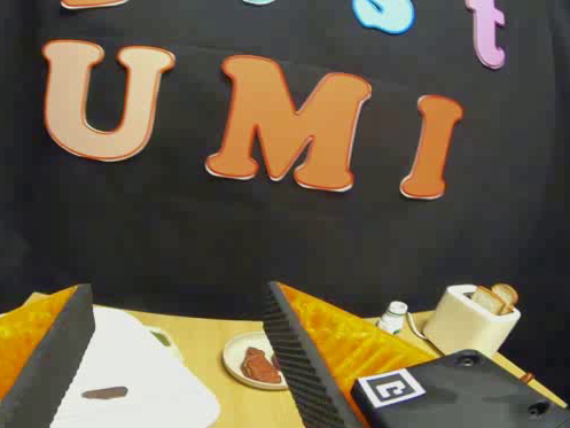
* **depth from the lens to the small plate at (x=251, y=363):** 0.682 m.
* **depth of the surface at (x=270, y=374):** 0.657 m.
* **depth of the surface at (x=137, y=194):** 0.806 m.
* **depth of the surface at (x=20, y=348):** 0.084 m.
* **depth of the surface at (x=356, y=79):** 0.822 m.
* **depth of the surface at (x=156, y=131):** 0.759 m.
